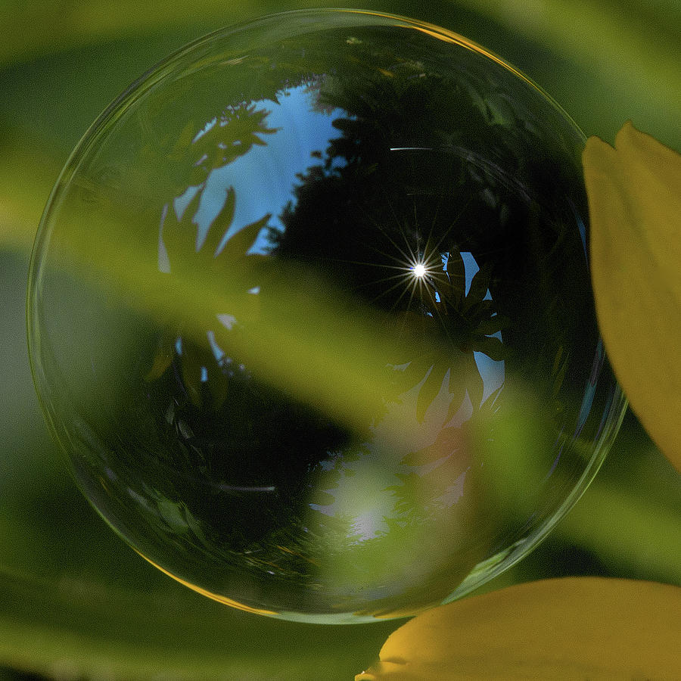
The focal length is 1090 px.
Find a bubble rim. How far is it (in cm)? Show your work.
Pixel: (148, 85)
Edges: (144, 76), (516, 561)
Span in the image = √((516 − 144)² + (561 − 76)²) = 611 px
Actual span ≈ 4.0 cm
Depth = focal length × actual span ÷ span in the image = 1090 × 4.0 ÷ 611 = 7.1 cm
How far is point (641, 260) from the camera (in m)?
0.06
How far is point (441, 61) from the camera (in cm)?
6.6
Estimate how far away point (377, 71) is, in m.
0.06
